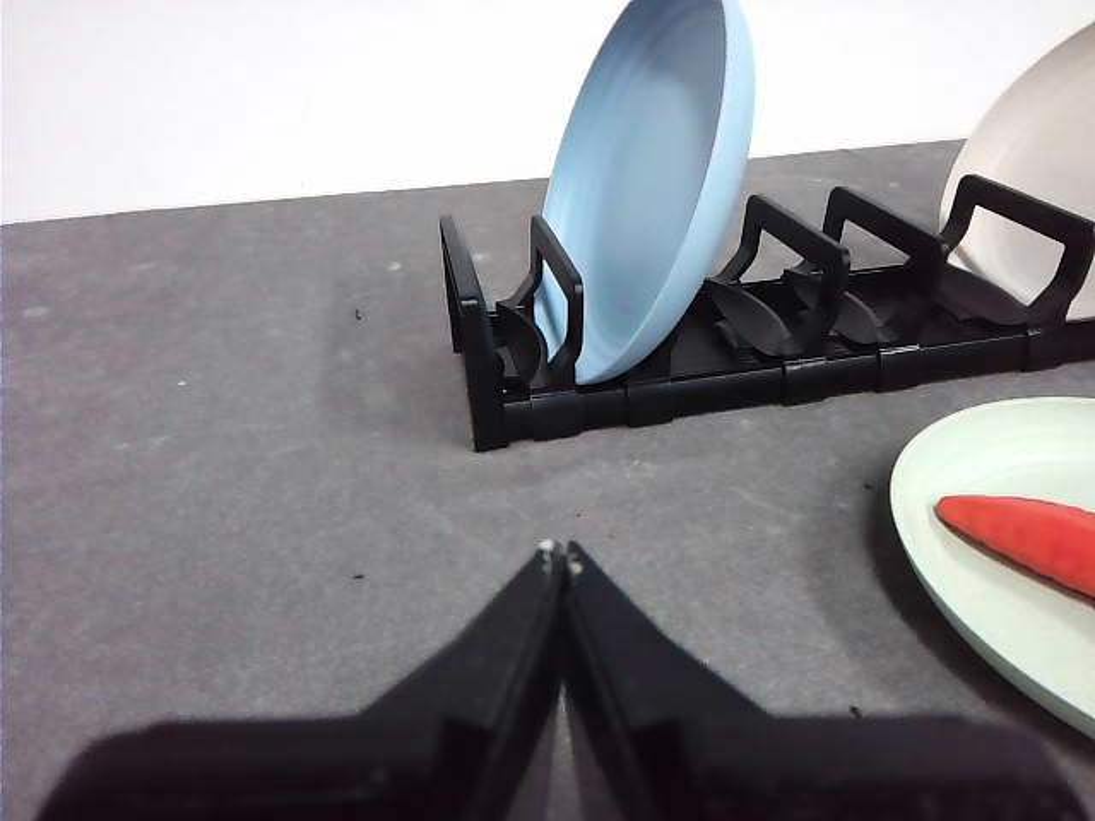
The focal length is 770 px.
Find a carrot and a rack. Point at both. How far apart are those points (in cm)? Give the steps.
Carrot: at (1047, 537), depth ≈ 27.7 cm
Rack: at (818, 332), depth ≈ 39.4 cm
Offset across the image ≈ 9.5 cm
Depth offset = 39.4 - 27.7 = 11.7 cm
Total distance = √(offset across the image² + depth offset²) = √(9.5² + 11.7²) = 15.1 cm
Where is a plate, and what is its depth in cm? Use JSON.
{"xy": [1020, 445], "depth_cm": 33.9}
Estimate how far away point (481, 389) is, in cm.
35.1
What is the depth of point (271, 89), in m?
0.666
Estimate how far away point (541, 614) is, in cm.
10.3
